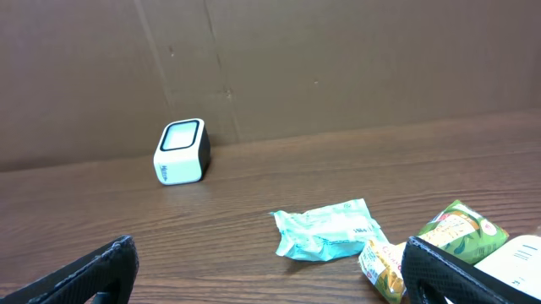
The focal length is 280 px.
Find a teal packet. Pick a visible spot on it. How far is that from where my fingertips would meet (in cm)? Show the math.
Where the fingertips would meet: pixel (267, 251), depth ≈ 9.5 cm
Teal packet: pixel (325, 233), depth ≈ 31.5 cm
Forward = object depth − fingertip depth = 31.5 − 9.5 = 22.0 cm
Right of the fingertips ≈ 6.7 cm
Down from the fingertips ≈ 6.1 cm
Total distance = √(forward² + right² + down²) = √(22.0² + 6.7² + 6.1²) = 23.8 cm
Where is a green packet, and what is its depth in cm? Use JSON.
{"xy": [459, 231], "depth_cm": 25.1}
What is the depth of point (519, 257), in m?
0.23
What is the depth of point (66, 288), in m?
0.06
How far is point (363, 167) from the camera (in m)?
0.47
